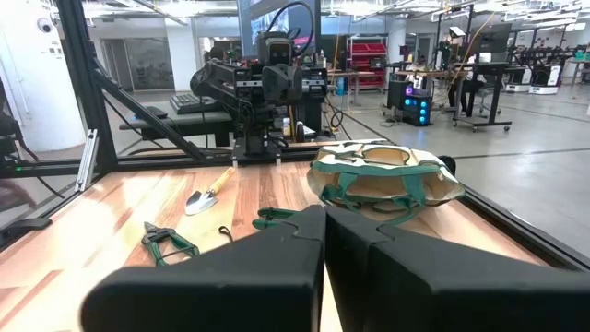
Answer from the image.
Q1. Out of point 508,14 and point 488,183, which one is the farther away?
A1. point 508,14

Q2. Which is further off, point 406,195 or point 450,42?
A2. point 450,42

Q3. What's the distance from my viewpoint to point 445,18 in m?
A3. 4.82

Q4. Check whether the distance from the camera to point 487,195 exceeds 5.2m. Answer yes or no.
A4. No

